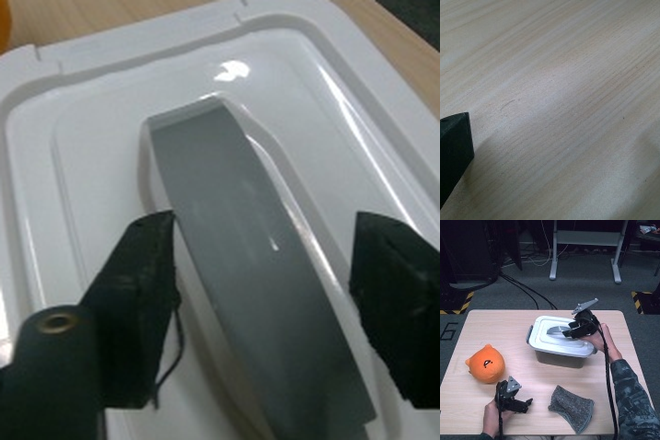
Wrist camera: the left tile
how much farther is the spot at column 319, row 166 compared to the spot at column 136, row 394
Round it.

My estimate is 0.13 m.

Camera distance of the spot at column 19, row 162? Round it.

Maybe 0.20 m.

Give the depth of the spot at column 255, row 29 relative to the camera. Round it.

Maybe 0.23 m.

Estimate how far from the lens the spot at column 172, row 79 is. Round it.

Roughly 0.22 m from the viewpoint.

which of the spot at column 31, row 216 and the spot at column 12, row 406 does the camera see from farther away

The spot at column 31, row 216 is further.

